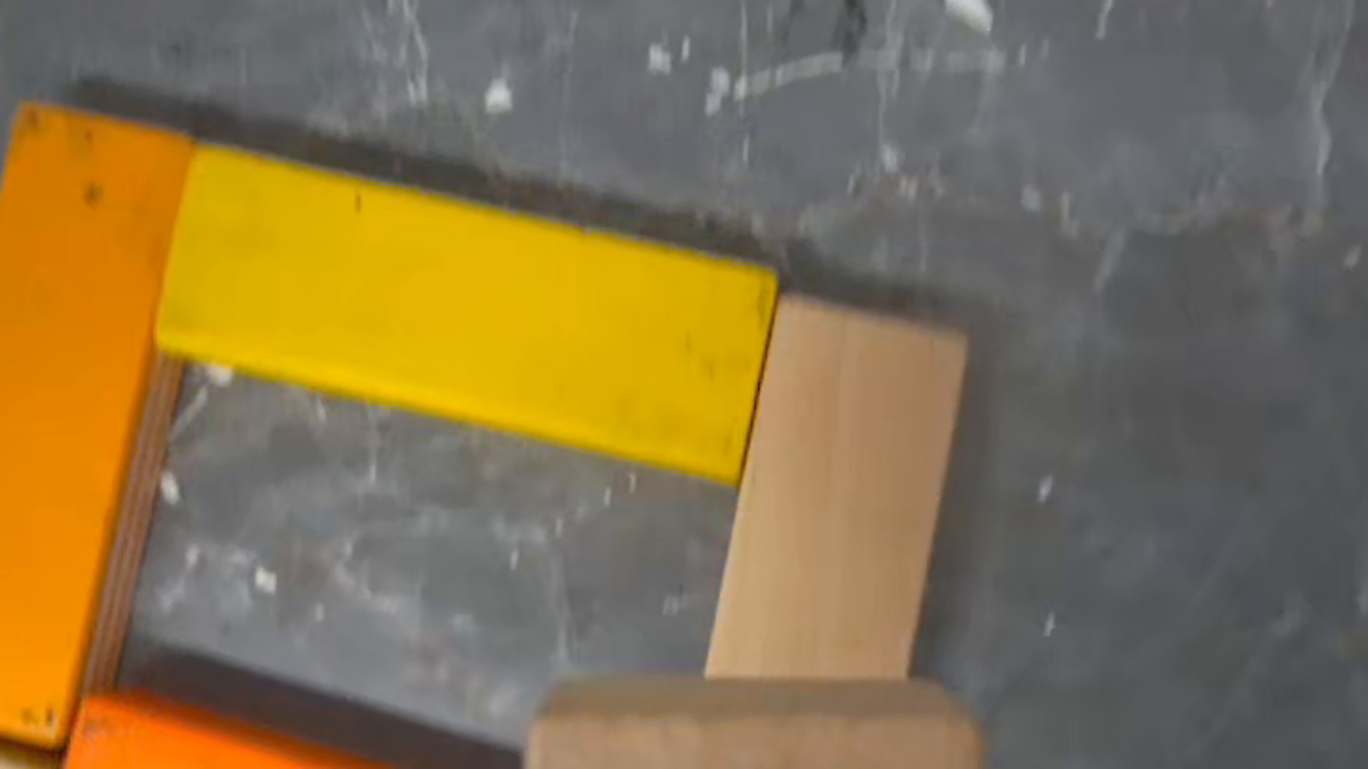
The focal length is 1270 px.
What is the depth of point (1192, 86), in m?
0.20
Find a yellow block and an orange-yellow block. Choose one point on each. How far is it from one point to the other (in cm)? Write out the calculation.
Yellow block: at (336, 283), depth ~ 19.1 cm
Orange-yellow block: at (57, 393), depth ~ 19.0 cm
Difference across the image ~ 4.4 cm
Depth difference = 19.1 - 19.0 = 0.1 cm
Distance = sqrt(difference across the image**2 + depth difference**2) = sqrt(4.4**2 + 0.1**2) = 4.4 cm
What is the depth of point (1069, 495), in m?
0.20
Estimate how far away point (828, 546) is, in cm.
18.7
